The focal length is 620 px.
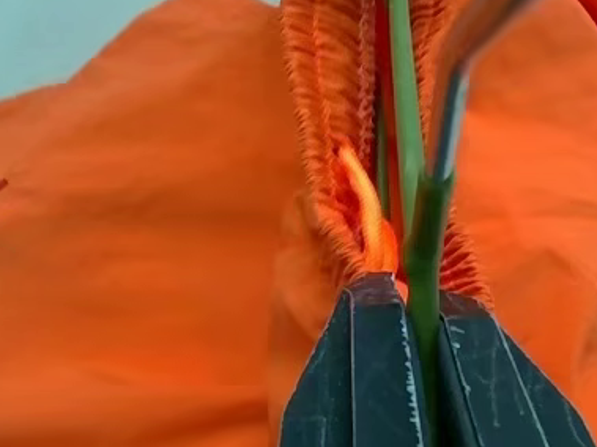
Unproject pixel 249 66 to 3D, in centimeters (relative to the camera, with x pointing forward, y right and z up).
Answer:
(23.7, -1.8, 5.8)

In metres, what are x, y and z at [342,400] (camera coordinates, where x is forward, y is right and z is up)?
(0.064, 0.005, -0.019)

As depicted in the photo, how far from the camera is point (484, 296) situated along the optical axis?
10.3 centimetres

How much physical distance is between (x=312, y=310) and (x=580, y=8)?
16.2cm

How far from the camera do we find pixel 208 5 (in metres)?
0.258

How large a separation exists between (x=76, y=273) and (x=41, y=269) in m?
0.010

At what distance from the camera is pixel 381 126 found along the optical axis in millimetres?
123

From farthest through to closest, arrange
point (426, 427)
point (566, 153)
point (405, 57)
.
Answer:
point (566, 153) → point (405, 57) → point (426, 427)

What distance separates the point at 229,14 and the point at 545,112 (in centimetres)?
12.8

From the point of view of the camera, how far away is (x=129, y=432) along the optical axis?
175mm

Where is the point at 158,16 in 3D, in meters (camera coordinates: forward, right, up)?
(0.256, -0.055, 0.082)

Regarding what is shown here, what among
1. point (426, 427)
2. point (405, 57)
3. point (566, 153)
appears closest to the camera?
point (426, 427)

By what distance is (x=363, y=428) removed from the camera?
0.195 feet

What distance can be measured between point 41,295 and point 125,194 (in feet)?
0.137

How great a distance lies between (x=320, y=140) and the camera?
123 millimetres

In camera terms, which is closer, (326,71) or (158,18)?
(326,71)

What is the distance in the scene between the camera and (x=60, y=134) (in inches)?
8.77

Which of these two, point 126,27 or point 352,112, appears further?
point 126,27

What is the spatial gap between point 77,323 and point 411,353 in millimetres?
149

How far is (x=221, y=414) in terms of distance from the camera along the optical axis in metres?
0.177

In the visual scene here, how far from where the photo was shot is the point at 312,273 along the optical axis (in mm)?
125

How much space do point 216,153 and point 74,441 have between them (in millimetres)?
102

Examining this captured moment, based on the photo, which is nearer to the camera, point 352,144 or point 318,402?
point 318,402
